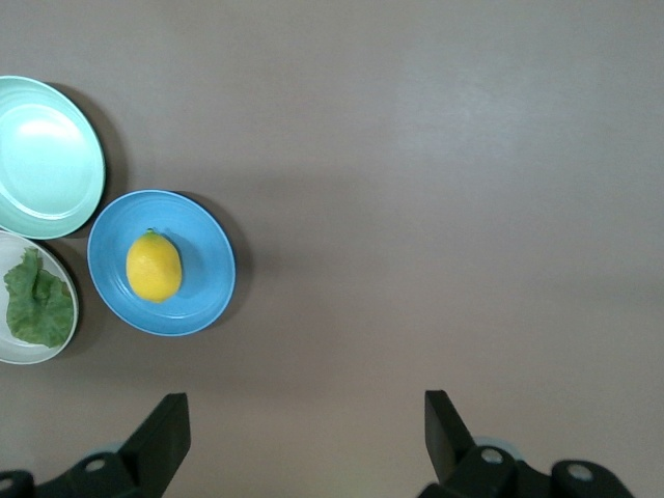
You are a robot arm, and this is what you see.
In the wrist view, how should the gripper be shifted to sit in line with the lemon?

20 cm left, 1 cm up.

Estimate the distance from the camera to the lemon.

48 cm.

